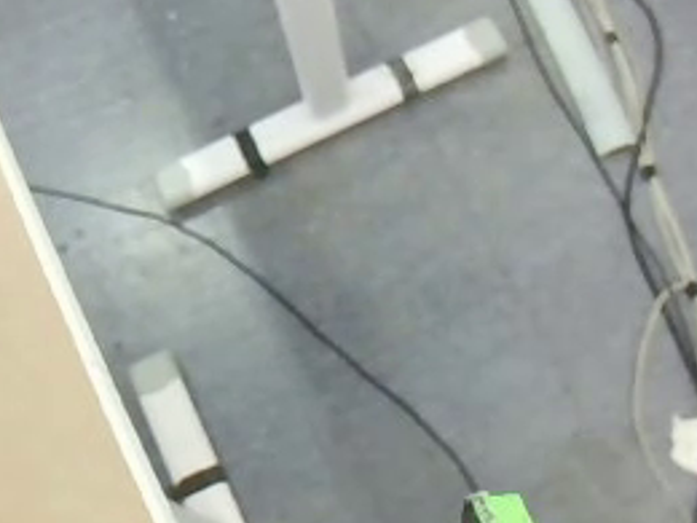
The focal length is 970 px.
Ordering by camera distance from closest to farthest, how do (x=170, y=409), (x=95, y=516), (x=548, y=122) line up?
(x=95, y=516), (x=170, y=409), (x=548, y=122)

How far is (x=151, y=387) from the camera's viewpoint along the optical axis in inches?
46.96

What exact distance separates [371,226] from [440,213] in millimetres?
90

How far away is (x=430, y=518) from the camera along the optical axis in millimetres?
1126

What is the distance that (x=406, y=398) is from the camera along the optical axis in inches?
46.17

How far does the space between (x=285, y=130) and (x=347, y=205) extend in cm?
12.6

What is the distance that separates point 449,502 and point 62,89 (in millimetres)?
786

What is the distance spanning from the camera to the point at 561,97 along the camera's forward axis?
127.8 cm

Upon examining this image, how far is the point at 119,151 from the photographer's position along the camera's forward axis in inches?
51.80

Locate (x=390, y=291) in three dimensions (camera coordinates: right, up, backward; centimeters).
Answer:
(5.2, -3.6, -121.6)

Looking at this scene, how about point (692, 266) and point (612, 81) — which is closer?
point (692, 266)

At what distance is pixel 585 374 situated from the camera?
1.163m

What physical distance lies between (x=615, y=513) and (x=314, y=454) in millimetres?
368

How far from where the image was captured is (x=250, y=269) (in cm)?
124.1

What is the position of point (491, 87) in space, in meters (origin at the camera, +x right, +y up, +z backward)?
(0.194, 0.232, -1.292)

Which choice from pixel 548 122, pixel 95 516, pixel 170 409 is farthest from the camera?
pixel 548 122

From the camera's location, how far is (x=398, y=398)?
1173mm

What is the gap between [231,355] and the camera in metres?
1.209

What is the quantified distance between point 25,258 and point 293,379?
0.893m

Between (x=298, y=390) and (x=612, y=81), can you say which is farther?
(x=612, y=81)

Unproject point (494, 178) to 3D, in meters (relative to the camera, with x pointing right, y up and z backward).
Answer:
(0.189, 0.107, -1.250)

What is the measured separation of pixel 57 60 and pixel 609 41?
787 millimetres

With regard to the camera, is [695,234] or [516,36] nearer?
[695,234]
